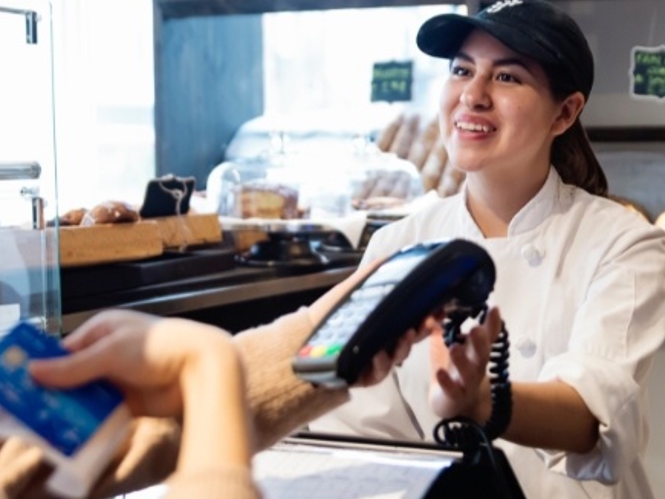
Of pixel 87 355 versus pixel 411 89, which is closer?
pixel 87 355

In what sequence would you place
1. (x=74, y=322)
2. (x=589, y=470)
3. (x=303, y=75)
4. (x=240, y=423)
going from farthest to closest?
(x=303, y=75)
(x=74, y=322)
(x=589, y=470)
(x=240, y=423)

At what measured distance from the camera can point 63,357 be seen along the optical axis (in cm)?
86

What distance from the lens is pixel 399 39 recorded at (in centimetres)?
400

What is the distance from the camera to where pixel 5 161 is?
199cm

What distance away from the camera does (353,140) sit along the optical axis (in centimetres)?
363

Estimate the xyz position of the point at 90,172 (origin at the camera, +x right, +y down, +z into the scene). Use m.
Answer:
(-0.70, -0.22, 3.88)

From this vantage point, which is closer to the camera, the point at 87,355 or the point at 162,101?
the point at 87,355

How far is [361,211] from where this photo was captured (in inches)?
133

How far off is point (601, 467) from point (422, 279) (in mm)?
762

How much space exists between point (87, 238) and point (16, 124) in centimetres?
54

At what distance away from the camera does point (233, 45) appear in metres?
4.14

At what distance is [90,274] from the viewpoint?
8.31ft

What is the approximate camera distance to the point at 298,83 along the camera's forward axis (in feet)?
13.7

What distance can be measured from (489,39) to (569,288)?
406 millimetres

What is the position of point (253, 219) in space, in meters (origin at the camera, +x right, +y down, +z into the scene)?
(-0.20, -0.07, 3.27)

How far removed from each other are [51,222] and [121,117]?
199cm

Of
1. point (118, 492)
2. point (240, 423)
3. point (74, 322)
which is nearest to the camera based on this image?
point (240, 423)

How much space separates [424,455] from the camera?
149 centimetres

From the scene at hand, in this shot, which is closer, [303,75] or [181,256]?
[181,256]

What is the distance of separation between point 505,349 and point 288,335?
0.40 meters

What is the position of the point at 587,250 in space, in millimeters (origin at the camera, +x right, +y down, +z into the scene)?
(392, 1, 1996)

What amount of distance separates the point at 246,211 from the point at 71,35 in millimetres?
913
